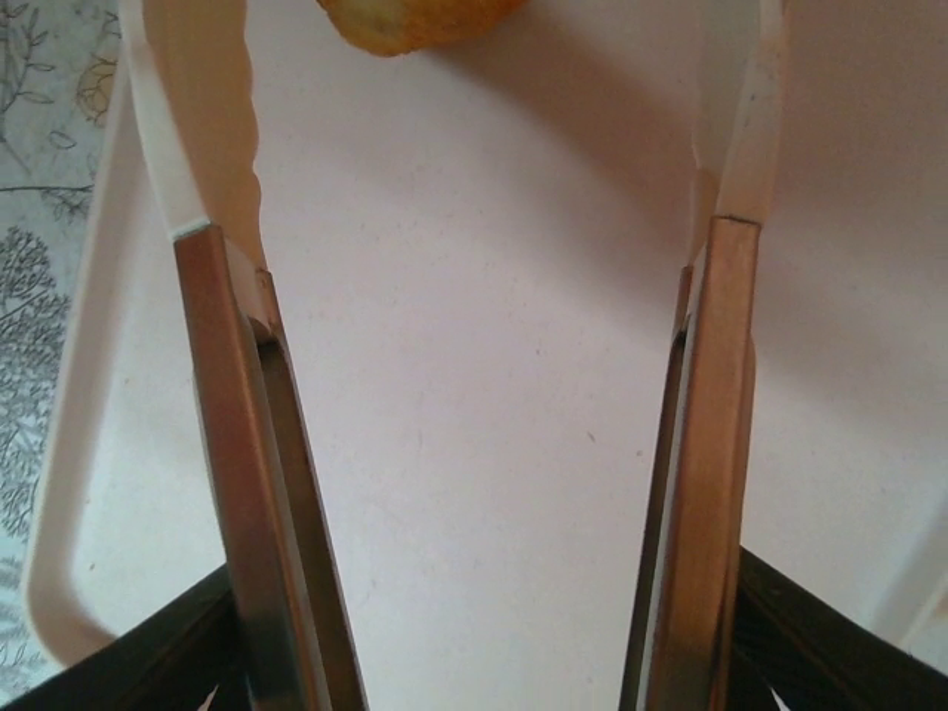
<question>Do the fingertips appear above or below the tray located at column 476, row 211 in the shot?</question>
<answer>below</answer>
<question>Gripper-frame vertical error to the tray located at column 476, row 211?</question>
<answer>up 1.4 inches</answer>
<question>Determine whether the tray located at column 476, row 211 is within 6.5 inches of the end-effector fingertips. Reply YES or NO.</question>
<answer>YES</answer>
